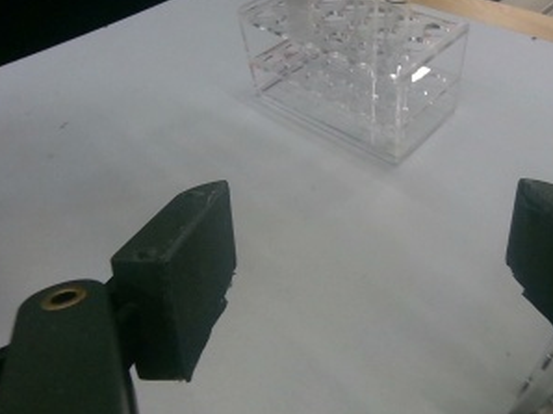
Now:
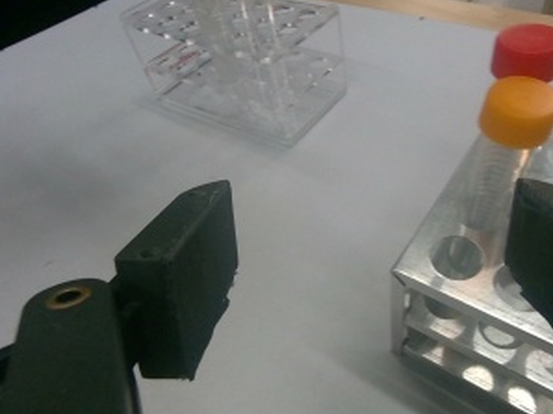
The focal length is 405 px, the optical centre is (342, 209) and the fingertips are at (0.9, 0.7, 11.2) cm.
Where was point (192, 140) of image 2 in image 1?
[290, 143]
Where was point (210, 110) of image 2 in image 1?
[312, 115]
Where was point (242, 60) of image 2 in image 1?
[362, 71]
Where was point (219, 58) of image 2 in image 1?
[336, 65]
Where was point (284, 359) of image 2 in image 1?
[392, 403]
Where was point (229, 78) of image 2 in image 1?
[339, 86]
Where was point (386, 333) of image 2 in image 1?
[505, 395]
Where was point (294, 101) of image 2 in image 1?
[407, 119]
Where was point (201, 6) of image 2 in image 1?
[319, 8]
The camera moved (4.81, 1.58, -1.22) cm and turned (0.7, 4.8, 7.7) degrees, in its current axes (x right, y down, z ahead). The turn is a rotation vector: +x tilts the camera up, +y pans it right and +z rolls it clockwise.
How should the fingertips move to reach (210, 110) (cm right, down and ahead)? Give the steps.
Match in image 1: (312, 115)
Lens distortion: small
With the camera's turn undone = (312, 115) rotated by (-0.7, -4.8, -7.7) degrees = (266, 126)
Parallax in x = 266 − 210 = 56 px
Pixels from centre = 266 − 342 = -76 px
Depth = (focal length × move right − pixels from centre × move ahead) ÷ parallax = (405 × 4.81 − (-76) × (-1.22)) ÷ 56 = (1948.05 − 92.72) ÷ 56 = 1855.33 ÷ 56 = 33.1 cm
Right of the camera = (x − centre x) × depth ÷ focal length = (210 − 342) × 33.1 ÷ 405 = -10.8 cm
Down from the camera = (y − centre y) × depth ÷ focal length = (110 − 209) × 33.1 ÷ 405 = -8.1 cm
From the fingertips = (right, down, depth) − fingertips = (-10.8, -8.1, 33.1) − (0.9, 0.7, 11.2) = (-11.7, -8.8, 21.9) cm
Between the fingers? no
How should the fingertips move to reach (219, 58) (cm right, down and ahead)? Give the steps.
Match in image 1: (336, 65)
Lens distortion: small
With the camera's turn undone = (336, 65) rotated by (-0.7, -4.8, -7.7) degrees = (283, 74)
Parallax in x = 283 − 219 = 64 px
Pixels from centre = 283 − 342 = -59 px
Depth = (focal length × move right − pixels from centre × move ahead) ÷ parallax = (405 × 4.81 − (-59) × (-1.22)) ÷ 64 = (1948.05 − 71.98) ÷ 64 = 1876.07 ÷ 64 = 29.3 cm
Right of the camera = (x − centre x) × depth ÷ focal length = (219 − 342) × 29.3 ÷ 405 = -8.9 cm
Down from the camera = (y − centre y) × depth ÷ focal length = (58 − 209) × 29.3 ÷ 405 = -10.9 cm
From the fingertips = (right, down, depth) − fingertips = (-8.9, -10.9, 29.3) − (0.9, 0.7, 11.2) = (-9.8, -11.6, 18.1) cm
Between the fingers? no
